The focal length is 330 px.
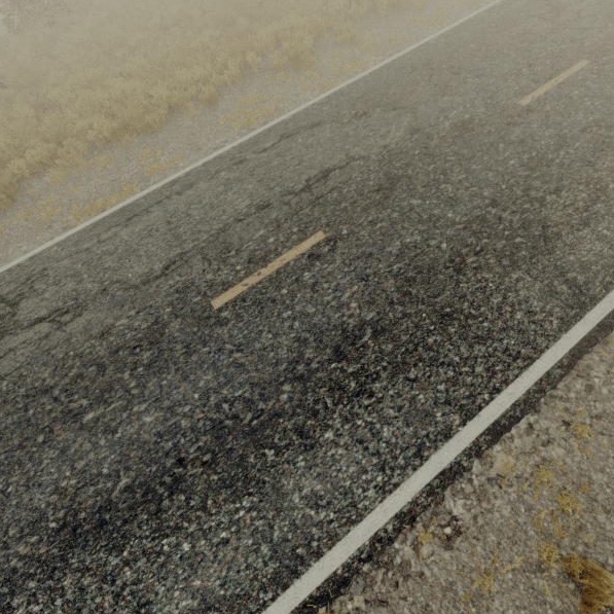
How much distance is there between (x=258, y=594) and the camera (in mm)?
3468

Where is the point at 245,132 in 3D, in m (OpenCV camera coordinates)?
(-1.49, -4.22, 7.93)

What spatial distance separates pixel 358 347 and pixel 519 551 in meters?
2.80

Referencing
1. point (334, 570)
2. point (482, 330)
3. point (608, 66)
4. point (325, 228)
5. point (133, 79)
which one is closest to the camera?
point (334, 570)

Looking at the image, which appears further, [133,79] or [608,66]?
[133,79]

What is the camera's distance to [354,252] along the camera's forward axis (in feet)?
17.8

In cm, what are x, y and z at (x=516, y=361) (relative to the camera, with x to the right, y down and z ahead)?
(277, 72, 435)

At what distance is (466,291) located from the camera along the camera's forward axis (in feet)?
16.0

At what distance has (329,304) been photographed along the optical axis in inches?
196

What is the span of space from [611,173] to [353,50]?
7318 millimetres

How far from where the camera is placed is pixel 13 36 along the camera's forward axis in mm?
12990

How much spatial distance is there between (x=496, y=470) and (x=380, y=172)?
5178 mm

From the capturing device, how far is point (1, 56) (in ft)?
37.7

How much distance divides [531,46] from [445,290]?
7405 millimetres

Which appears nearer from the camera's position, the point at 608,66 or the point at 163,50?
the point at 608,66

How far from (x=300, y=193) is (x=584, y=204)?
188 inches

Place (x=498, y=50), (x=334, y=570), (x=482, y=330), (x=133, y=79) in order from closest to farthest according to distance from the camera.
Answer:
(x=334, y=570)
(x=482, y=330)
(x=498, y=50)
(x=133, y=79)

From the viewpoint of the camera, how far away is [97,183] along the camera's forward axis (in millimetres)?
7676

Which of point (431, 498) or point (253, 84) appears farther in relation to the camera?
point (253, 84)

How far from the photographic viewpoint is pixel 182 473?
4.07 meters

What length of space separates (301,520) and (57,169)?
9.49 meters

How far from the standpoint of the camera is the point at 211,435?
425 centimetres

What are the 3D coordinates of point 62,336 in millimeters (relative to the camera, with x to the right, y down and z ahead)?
(-3934, 480, 5284)
